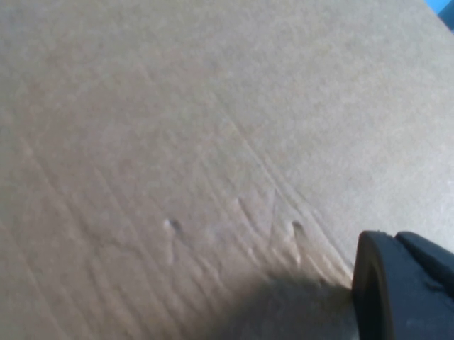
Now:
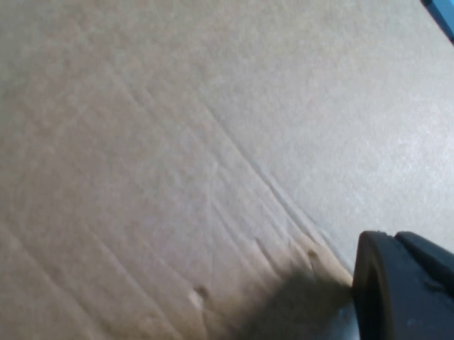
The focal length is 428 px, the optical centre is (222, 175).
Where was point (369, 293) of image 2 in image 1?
on the gripper
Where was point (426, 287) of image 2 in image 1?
on the gripper
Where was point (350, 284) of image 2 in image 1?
moved
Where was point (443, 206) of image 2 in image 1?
out of view
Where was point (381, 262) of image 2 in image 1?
on the gripper
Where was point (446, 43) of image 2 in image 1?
out of view
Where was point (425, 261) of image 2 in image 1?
on the gripper
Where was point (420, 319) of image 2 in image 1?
on the gripper
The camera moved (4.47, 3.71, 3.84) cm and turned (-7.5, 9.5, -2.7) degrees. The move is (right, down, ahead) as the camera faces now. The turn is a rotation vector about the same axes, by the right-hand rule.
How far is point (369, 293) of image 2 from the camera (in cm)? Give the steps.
In image 1: it moves with the camera, so can't triangulate
Estimated depth ~ 10.1 cm
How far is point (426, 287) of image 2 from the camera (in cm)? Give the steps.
In image 1: it moves with the camera, so can't triangulate
Estimated depth ~ 8.5 cm
